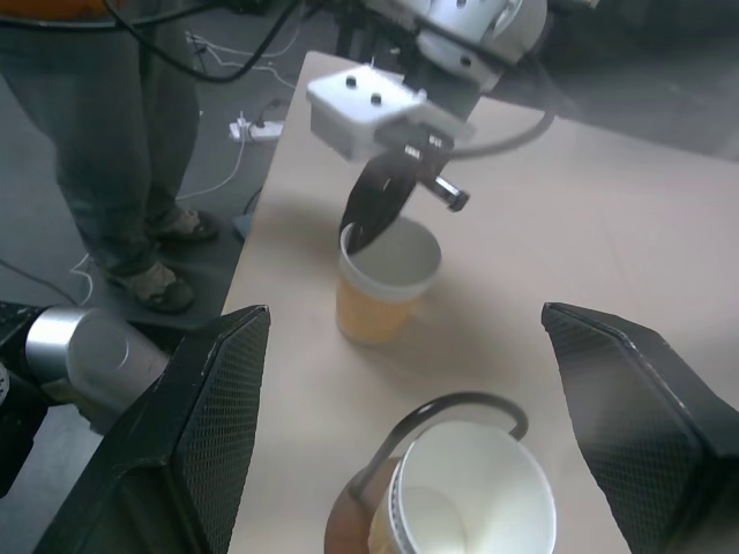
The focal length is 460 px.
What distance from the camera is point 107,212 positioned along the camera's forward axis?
2.910 feet

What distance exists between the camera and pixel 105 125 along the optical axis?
2.408 ft

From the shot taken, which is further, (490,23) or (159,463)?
(490,23)

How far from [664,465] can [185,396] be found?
0.07 metres

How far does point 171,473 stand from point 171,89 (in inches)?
37.94

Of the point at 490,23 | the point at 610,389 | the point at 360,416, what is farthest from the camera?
the point at 360,416

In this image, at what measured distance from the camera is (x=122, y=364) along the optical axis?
40.5 centimetres

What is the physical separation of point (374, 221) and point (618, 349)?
0.24 metres

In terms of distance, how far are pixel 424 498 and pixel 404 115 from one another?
0.23m

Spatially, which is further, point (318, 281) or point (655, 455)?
point (318, 281)

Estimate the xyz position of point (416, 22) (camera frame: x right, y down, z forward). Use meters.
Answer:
(0.029, -0.141, 0.250)

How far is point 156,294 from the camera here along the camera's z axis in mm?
1167

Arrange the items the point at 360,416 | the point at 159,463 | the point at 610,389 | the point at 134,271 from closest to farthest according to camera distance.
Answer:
the point at 159,463
the point at 610,389
the point at 360,416
the point at 134,271

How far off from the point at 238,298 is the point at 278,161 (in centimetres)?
17.7

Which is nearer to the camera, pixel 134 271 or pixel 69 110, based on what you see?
pixel 69 110

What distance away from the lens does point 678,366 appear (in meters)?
0.07

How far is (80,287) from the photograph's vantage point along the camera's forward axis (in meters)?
1.13

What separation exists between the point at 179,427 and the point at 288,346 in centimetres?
28.6

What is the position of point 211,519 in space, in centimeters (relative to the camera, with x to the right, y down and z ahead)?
(-2.2, 3.6, 6.7)

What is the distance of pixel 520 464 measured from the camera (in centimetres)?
21.9

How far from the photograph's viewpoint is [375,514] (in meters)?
0.25

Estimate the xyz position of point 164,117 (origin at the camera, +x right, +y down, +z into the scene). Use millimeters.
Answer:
(-395, -317, 897)

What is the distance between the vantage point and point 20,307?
1.276 feet
